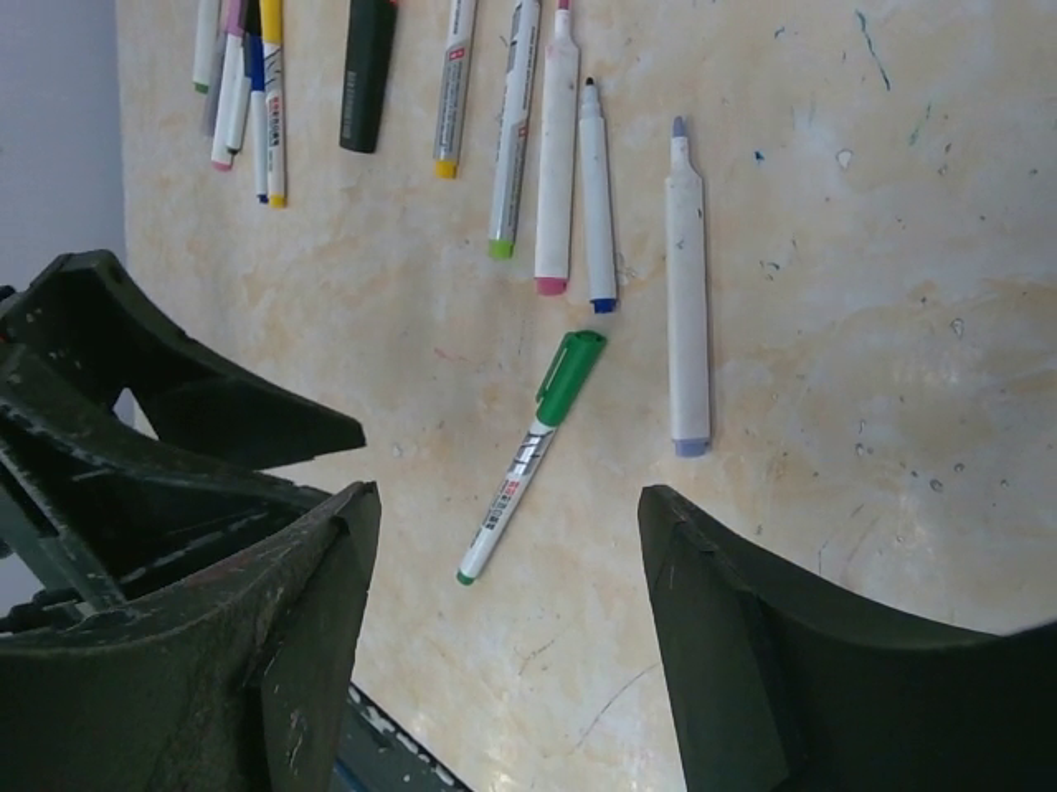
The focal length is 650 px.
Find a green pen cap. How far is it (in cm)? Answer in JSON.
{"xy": [582, 347], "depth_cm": 24.3}
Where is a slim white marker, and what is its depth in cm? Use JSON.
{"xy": [684, 188], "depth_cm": 20.9}
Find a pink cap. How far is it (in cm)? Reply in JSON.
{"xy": [549, 287], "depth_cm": 25.5}
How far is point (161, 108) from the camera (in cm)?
57.1
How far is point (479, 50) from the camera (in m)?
0.28
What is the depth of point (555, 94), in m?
0.24
